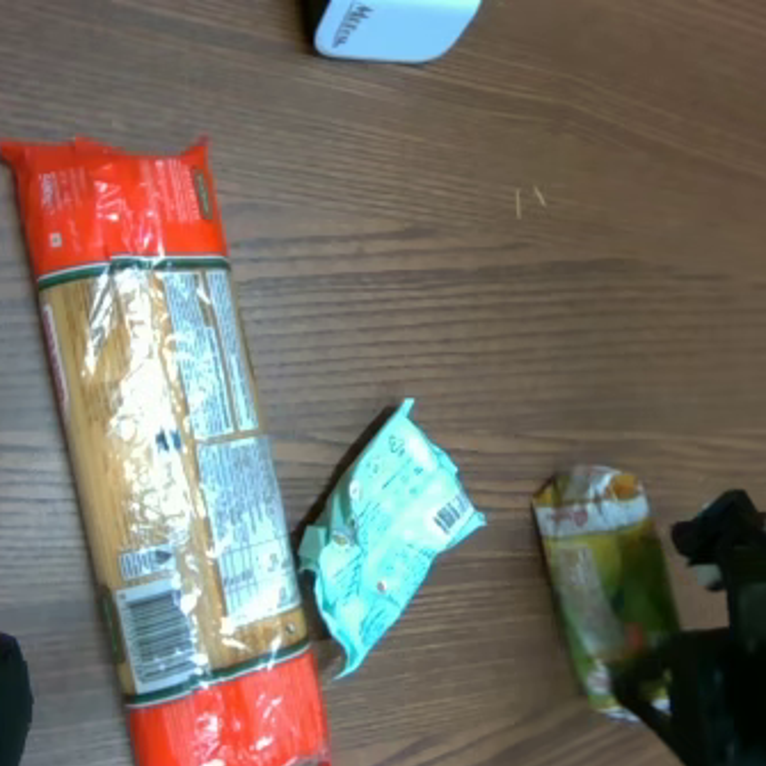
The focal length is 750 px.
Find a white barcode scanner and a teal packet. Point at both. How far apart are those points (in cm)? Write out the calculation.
White barcode scanner: pixel (401, 37), depth ≈ 41.2 cm
Teal packet: pixel (396, 517), depth ≈ 37.4 cm
Gap in the image plane ≈ 26.2 cm
Depth gap = 41.2 - 37.4 = 3.8 cm
Straight-line distance = √(gap in the image plane² + depth gap²) = √(26.2² + 3.8²) = 26.5 cm
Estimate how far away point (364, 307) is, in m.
0.41
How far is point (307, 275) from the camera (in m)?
0.39
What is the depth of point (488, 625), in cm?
42.4
